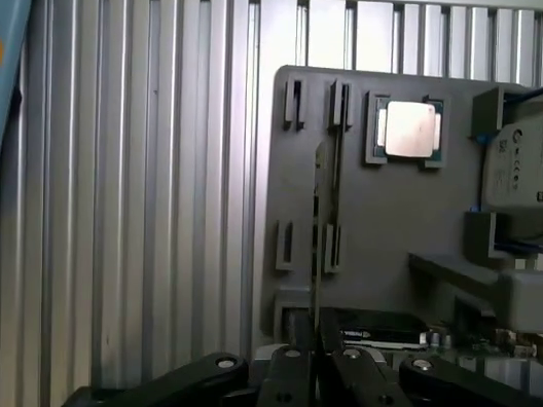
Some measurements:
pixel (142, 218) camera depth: 0.324 m
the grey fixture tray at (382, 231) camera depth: 0.321 m
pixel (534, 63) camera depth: 0.339 m
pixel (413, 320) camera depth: 0.274 m
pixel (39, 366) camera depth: 0.319 m
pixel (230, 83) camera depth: 0.328 m
